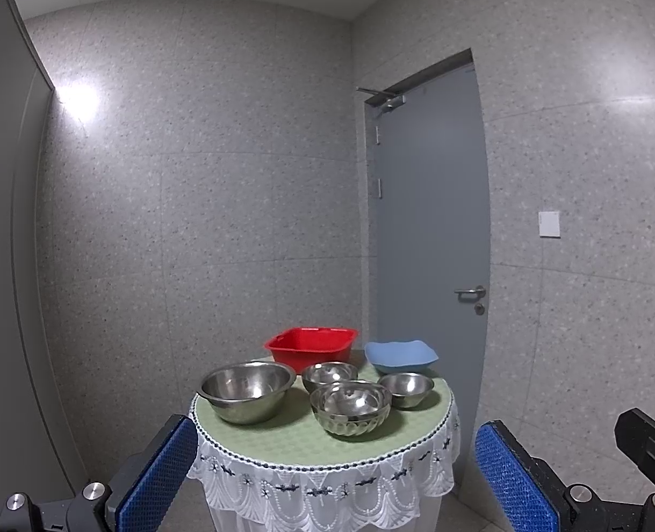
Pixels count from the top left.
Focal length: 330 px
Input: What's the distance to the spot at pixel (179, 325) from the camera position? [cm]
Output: 183.5 cm
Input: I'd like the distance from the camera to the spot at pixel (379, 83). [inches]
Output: 82.7 in
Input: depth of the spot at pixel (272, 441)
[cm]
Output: 64.6 cm
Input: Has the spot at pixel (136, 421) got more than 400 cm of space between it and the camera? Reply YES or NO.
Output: NO
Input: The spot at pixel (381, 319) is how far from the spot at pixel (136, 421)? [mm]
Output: 1837 mm
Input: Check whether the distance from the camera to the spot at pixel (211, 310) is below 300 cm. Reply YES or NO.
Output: YES
